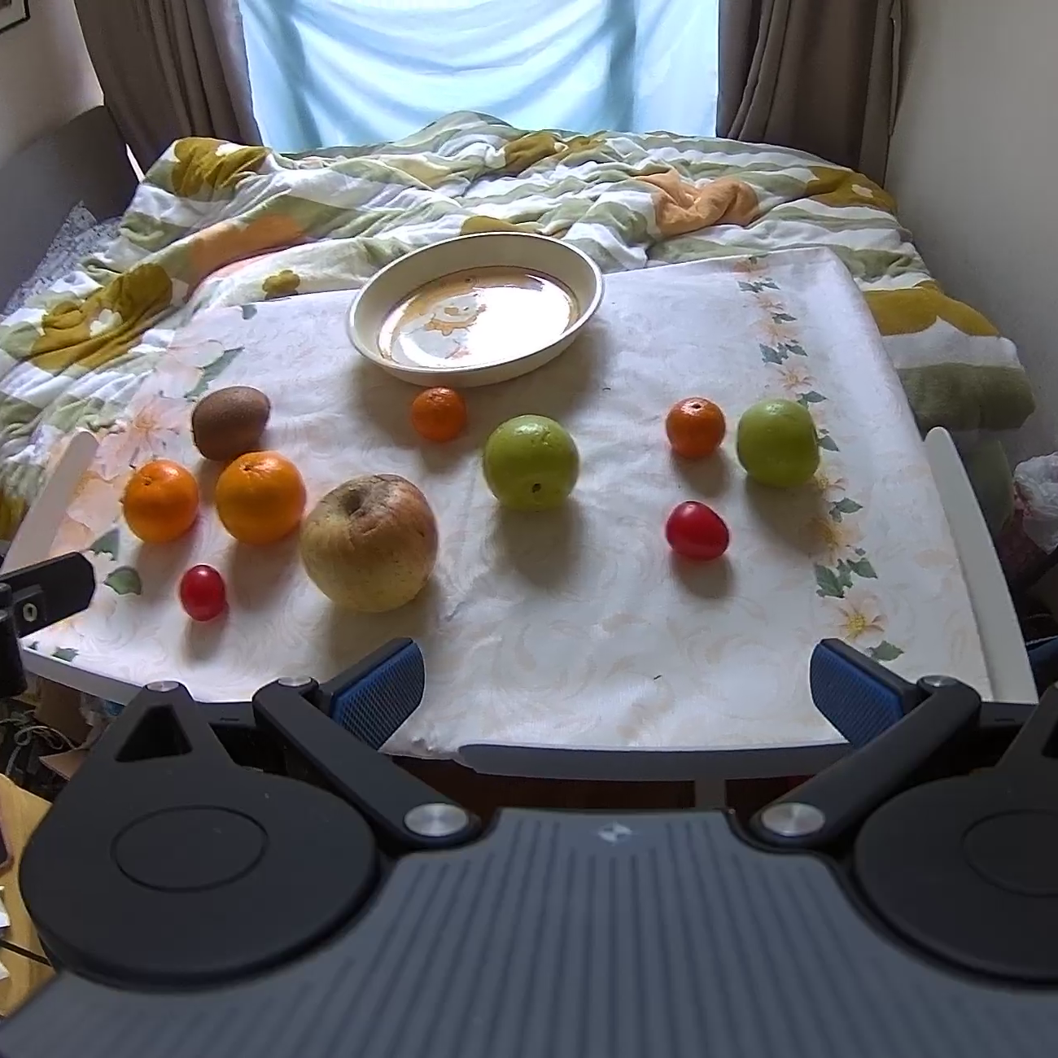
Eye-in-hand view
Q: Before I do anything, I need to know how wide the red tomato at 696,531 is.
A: 34 millimeters
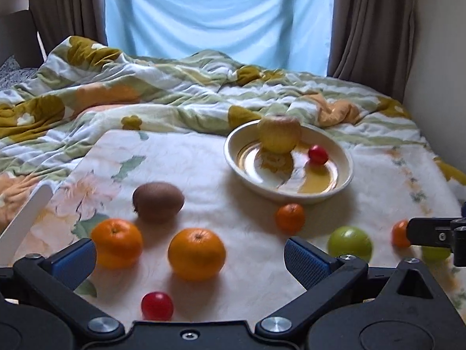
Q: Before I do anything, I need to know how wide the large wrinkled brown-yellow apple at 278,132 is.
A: 66 millimeters
